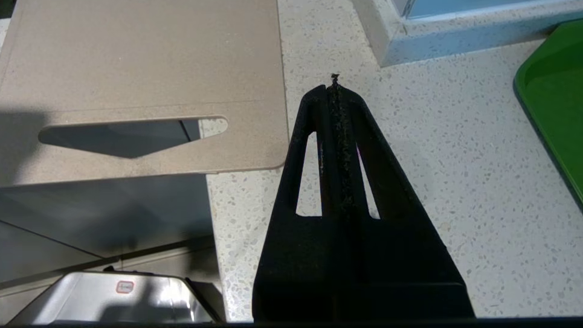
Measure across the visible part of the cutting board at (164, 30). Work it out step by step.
Real size: about 25.9 cm
Opposite edges: (4, 41), (278, 23)
Size in the image = sqrt((278 - 4)^2 + (41 - 23)^2) = 275 px
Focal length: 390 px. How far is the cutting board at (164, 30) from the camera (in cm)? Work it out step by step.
Distance = focal length * real size / size in the image = 390 * 25.9 / 275 = 36.7 cm
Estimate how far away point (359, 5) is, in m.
0.382
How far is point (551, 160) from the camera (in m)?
0.328
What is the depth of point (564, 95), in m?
0.358
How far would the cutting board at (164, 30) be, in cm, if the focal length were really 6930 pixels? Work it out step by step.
Distance = focal length * real size / size in the image = 6930 * 25.9 / 275 = 652.7 cm
